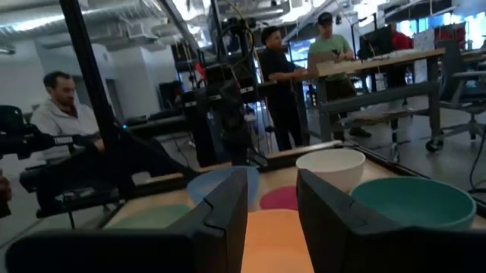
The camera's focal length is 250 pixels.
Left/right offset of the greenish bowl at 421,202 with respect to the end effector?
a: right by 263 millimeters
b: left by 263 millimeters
a
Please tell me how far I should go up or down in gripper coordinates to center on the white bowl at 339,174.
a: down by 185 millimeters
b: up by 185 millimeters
a
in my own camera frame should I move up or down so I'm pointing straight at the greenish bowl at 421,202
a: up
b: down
b
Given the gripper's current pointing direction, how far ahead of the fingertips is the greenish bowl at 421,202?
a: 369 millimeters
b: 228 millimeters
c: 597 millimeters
b
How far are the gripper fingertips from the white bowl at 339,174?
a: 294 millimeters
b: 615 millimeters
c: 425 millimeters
c
